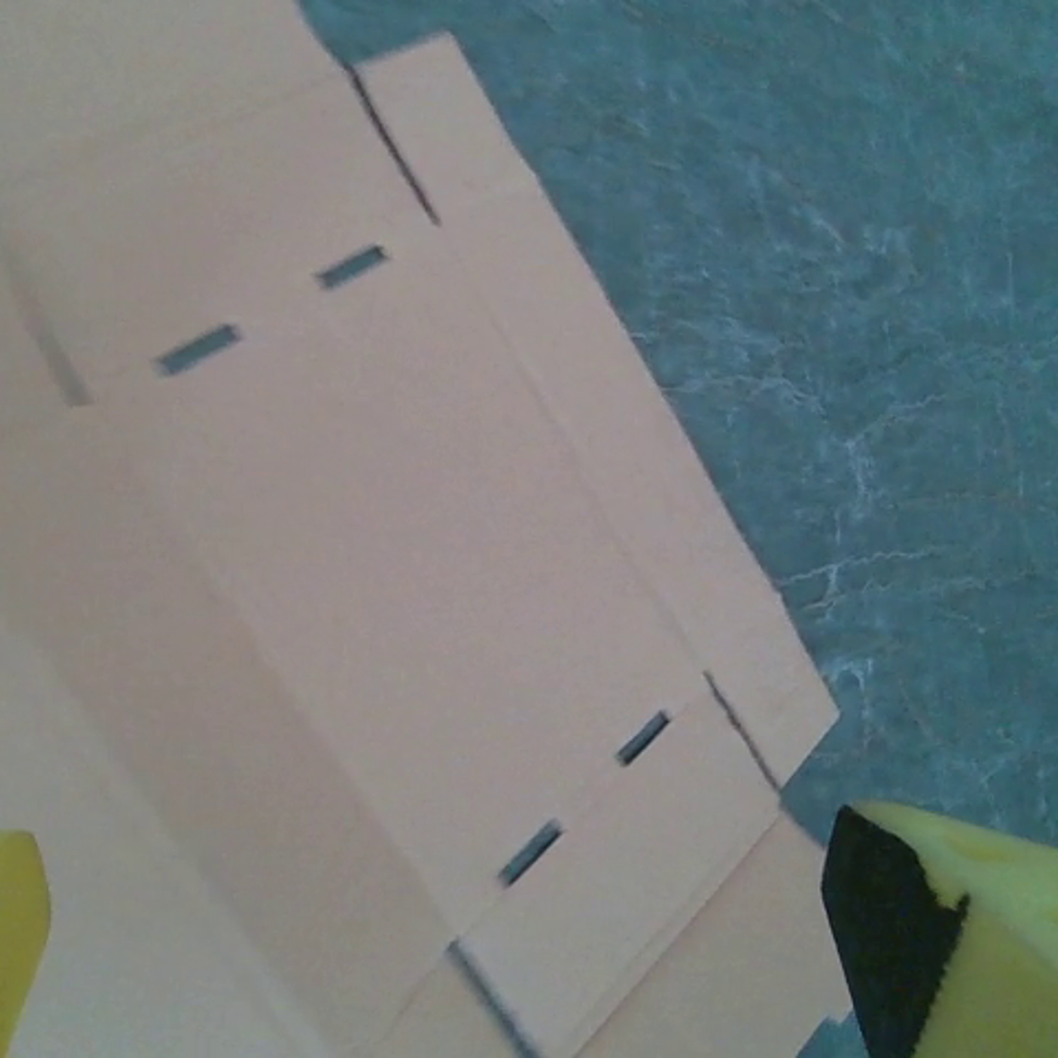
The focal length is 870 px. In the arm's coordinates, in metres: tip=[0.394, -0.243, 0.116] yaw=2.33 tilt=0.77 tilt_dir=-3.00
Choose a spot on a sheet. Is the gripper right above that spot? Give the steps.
Sheet: pixel (347, 574)
Going straight down, the gripper lands at: (201, 761)
Gap right in the image: about 0.034 m
Gap up in the image: about 0.041 m
Image right, in the arm's axes = (cos(yaw), sin(yaw)) = (cos(2.33), sin(2.33)) = (-0.688, 0.725)
Image up, in the arm's axes = (-sin(yaw), cos(yaw)) = (-0.725, -0.688)
Move = gap right * image right + gap up * image up = 0.034 * (-0.688, 0.725) + 0.041 * (-0.725, -0.688) = (-0.053, -0.004) m
New position = tip + move = (0.394, -0.243) + (-0.053, -0.004) = (0.341, -0.247) m
Distance to move = sqrt((-0.053)^2 + (-0.004)^2) = 0.053 m
Lined up (within 0.02 m)? 0.053 >= 0.02, so no
